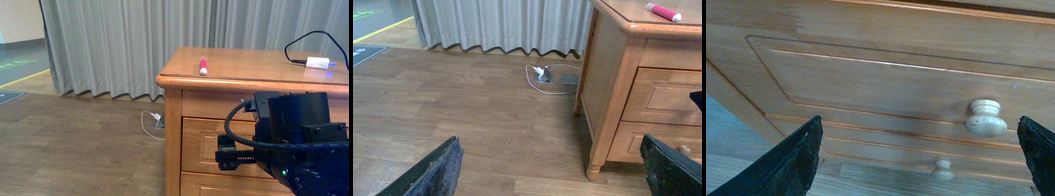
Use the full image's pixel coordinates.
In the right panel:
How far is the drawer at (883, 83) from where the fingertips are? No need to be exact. 0.05 m
